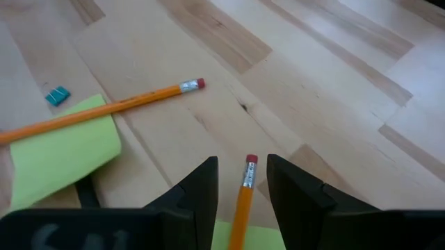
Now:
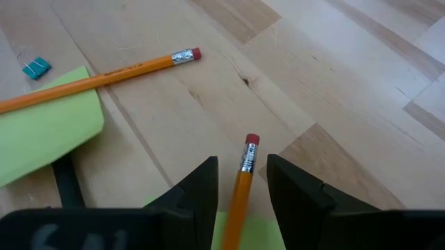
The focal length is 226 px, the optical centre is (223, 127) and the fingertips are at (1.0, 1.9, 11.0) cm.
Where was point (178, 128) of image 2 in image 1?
[186, 150]
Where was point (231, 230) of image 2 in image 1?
[236, 238]
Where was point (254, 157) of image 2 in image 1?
[253, 175]
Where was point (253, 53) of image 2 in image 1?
[250, 82]
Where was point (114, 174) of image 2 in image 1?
[130, 192]
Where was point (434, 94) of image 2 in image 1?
[403, 117]
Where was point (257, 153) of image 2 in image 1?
[256, 170]
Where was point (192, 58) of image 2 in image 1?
[197, 87]
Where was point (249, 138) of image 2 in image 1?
[248, 158]
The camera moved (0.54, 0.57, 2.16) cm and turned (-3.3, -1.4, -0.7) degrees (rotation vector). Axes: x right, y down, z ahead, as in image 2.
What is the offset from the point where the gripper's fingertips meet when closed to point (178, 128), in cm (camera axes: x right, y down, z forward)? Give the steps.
In image 1: (186, 150)
Lens distortion: small
With the camera's turn undone = (186, 150) rotated by (3.3, 1.4, 0.7) degrees = (192, 136)
Disparity in x = 192 − 178 = 14 px
Pixels from centre = 192 − 223 = -31 px
Depth = (focal length × move right − pixels from centre × move ahead) ÷ disparity = (226 × 0.54 − (-31) × 2.16) ÷ 14 = (122.04 − (-66.96)) ÷ 14 = 189 ÷ 14 = 13.5 cm
Right of the camera = (x − centre x) × depth ÷ focal length = (178 − 223) × 13.5 ÷ 226 = -2.7 cm
Down from the camera = (y − centre y) × depth ÷ focal length = (128 − 127) × 13.5 ÷ 226 = 0.1 cm
From the fingertips = (right, down, depth) − fingertips = (-2.7, 0.1, 13.5) − (1.0, 1.9, 11.0) = (-3.7, -1.8, 2.5) cm
Between the fingers? no
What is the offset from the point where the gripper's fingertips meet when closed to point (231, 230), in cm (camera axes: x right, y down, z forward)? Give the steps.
In image 1: (236, 238)
Lens distortion: small
With the camera's turn undone = (236, 238) rotated by (3.3, 1.4, 0.7) degrees = (240, 223)
Disparity in x = 240 − 231 = 9 px, too small to triangulate
Depth ≈ 10.6 cm
Right of the camera = (x − centre x) × depth ÷ focal length = (231 − 223) × 10.6 ÷ 226 = 0.4 cm
Down from the camera = (y − centre y) × depth ÷ focal length = (230 − 127) × 10.6 ÷ 226 = 4.8 cm
From the fingertips = (right, down, depth) − fingertips = (0.4, 4.8, 10.6) − (1.0, 1.9, 11.0) = (-0.6, 2.9, -0.4) cm
Between the fingers? no
